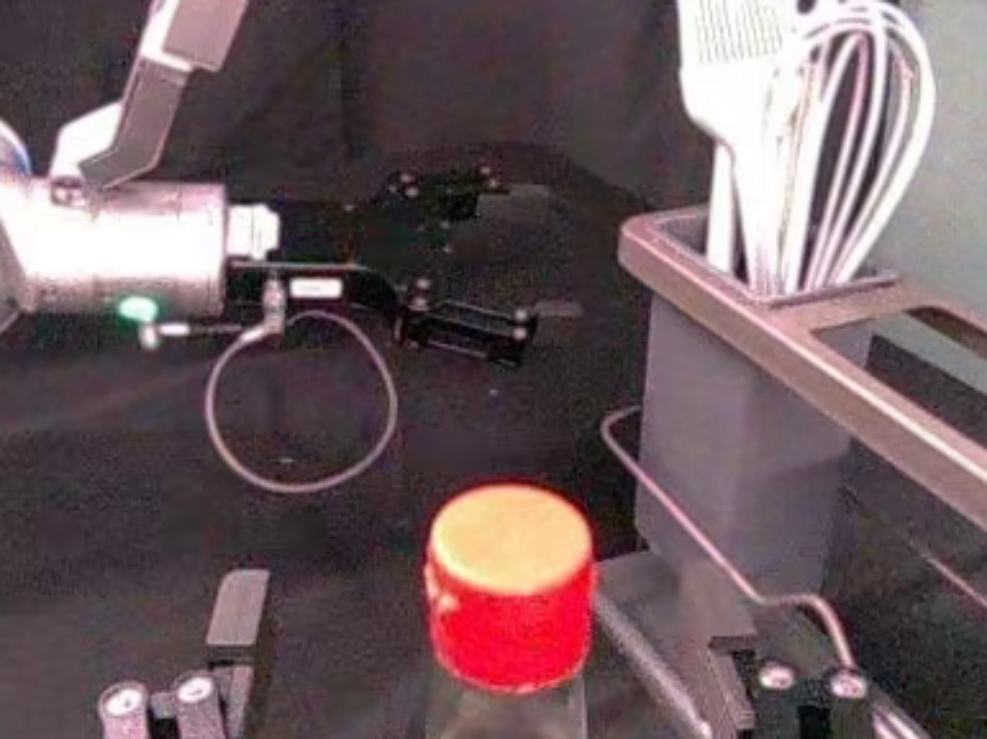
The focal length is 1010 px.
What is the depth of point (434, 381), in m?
0.547
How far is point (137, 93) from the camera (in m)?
0.364
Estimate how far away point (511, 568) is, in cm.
17.0
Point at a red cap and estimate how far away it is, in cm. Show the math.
Location: (506, 565)
Endpoints: (510, 486), (510, 691)
Span in the image = 691 - 486 = 205 px
Real span: about 3.5 cm
Depth = focal length * real span / span in the image = 1010 * 3.5 / 205 = 17.2 cm
